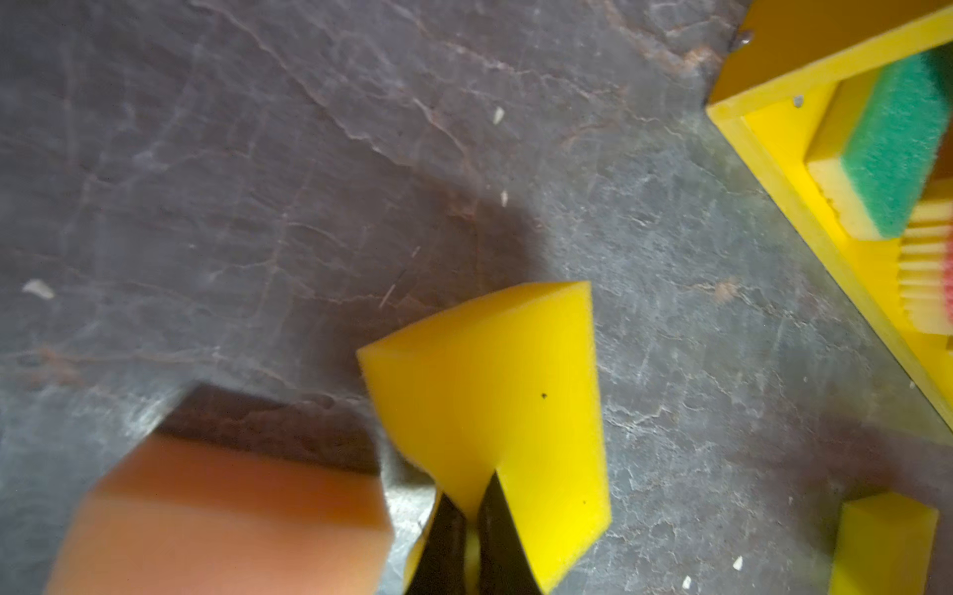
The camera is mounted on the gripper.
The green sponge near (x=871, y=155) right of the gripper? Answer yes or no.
yes
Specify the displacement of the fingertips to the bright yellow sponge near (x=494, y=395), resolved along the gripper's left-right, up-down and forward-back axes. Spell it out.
right by one centimetre / up by three centimetres / forward by one centimetre
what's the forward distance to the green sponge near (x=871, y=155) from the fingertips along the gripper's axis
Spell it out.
twelve centimetres
